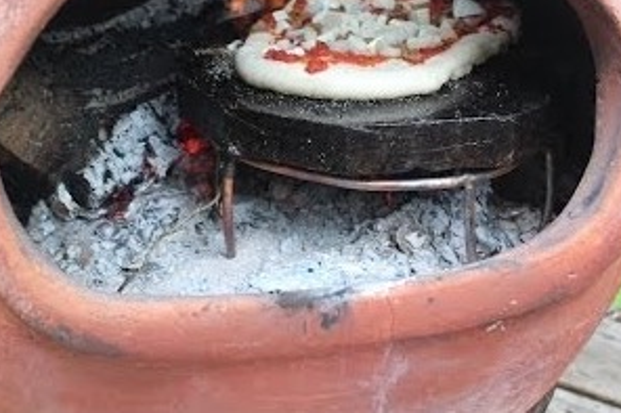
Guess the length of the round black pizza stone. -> 0.24 meters
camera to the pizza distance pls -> 1.38 meters
